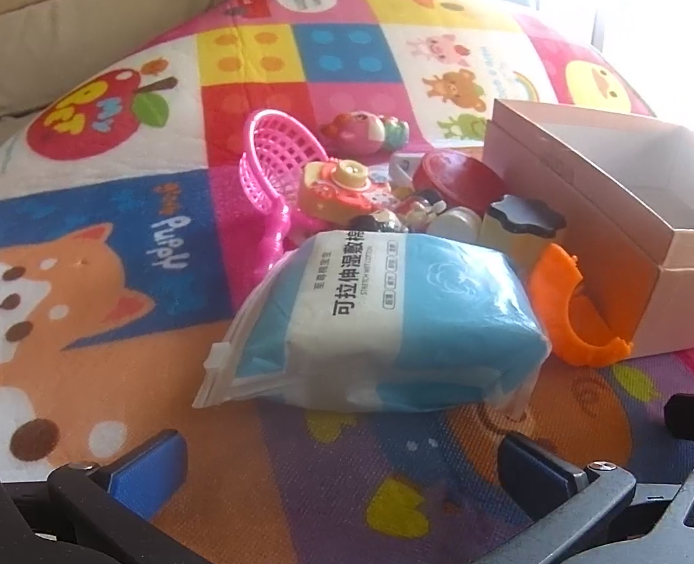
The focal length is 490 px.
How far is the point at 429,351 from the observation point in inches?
6.10

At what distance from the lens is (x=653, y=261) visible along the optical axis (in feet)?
0.57

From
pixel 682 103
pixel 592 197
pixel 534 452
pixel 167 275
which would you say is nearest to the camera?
pixel 534 452

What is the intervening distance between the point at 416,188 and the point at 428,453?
184mm

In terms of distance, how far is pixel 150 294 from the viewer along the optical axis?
0.24m

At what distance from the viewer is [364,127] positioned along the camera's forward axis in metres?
0.37

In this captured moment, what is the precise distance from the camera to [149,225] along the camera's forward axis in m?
0.30

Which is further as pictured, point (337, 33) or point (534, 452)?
point (337, 33)

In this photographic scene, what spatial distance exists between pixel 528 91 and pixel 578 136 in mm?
200

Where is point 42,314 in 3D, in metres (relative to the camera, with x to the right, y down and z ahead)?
(-0.161, 0.014, 0.223)

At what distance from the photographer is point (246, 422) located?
0.567 feet

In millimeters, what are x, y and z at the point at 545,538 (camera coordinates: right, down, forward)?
(33, 41, 67)

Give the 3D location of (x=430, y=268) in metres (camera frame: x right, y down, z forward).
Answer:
(0.030, -0.005, 0.176)

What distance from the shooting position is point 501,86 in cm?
50.0

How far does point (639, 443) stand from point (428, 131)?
14.09 inches

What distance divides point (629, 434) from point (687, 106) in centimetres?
256.1

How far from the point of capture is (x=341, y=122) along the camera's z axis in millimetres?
378

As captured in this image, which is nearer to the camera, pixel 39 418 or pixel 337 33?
pixel 39 418

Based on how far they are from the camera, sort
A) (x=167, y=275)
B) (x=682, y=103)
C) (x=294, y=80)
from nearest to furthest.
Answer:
1. (x=167, y=275)
2. (x=294, y=80)
3. (x=682, y=103)

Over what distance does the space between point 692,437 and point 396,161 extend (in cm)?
26.3

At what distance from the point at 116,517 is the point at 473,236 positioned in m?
0.21

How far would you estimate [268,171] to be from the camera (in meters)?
0.30

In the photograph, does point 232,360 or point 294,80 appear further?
point 294,80
